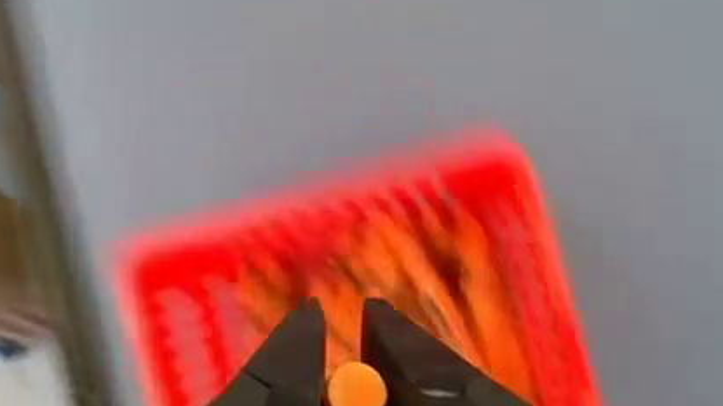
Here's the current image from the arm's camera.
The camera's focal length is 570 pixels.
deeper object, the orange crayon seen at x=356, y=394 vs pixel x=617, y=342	pixel x=617, y=342
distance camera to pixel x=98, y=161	22.3 centimetres
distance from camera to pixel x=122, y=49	22.1 centimetres
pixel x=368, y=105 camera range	20.1 centimetres
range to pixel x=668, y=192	18.3 centimetres
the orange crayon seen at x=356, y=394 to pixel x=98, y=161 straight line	18.8 centimetres
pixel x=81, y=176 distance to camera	22.5 centimetres
